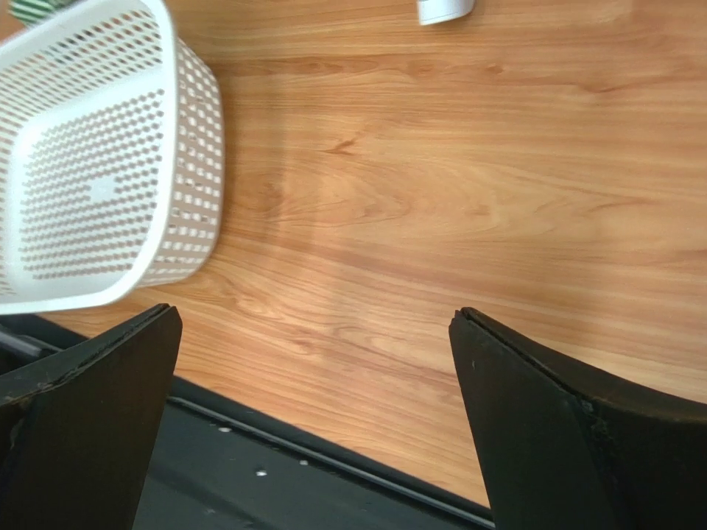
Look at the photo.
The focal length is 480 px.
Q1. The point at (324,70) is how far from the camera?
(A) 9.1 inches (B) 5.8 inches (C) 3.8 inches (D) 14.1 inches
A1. (D) 14.1 inches

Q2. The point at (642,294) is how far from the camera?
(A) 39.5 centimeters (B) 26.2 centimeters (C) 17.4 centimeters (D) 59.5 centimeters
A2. (B) 26.2 centimeters

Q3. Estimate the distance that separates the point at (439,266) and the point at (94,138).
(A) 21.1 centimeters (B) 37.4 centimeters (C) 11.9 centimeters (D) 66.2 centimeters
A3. (B) 37.4 centimeters

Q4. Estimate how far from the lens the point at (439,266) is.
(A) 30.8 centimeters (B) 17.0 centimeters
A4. (A) 30.8 centimeters

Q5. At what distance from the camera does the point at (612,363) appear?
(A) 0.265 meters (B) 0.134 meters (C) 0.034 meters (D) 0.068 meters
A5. (A) 0.265 meters

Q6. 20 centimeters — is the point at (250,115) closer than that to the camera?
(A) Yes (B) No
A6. (B) No

